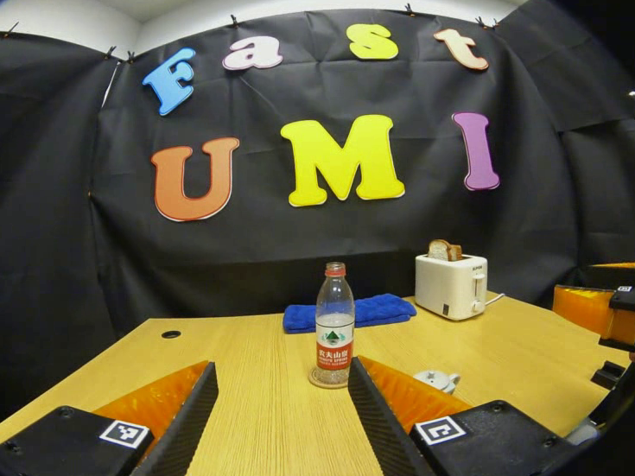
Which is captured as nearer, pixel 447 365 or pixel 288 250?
pixel 447 365

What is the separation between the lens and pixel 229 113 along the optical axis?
2.595ft

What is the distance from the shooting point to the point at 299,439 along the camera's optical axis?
24.5cm

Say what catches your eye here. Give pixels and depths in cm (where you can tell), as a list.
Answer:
- bench (272,453): 21.5 cm
- blue towel (384,309): 65.4 cm
- white toaster (451,283): 56.6 cm
- teapot (437,381)

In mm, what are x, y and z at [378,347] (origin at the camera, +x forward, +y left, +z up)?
(485, -123, -236)

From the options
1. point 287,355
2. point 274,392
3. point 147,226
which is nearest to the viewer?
point 274,392

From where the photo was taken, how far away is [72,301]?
0.565 m

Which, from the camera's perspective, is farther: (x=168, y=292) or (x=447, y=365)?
(x=168, y=292)

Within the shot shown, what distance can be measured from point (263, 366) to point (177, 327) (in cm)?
34.2

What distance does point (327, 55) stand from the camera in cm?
78.0

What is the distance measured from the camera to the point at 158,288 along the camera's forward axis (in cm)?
75.3

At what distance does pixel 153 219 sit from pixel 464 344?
2.933 ft

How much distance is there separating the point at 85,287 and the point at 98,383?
0.481m

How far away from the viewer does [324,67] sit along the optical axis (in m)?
0.777

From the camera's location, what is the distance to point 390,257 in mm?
769

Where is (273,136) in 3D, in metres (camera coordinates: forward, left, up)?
(0.779, 0.126, 0.349)

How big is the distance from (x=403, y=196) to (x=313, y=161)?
0.284m

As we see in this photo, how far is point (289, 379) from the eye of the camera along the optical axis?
0.400 m
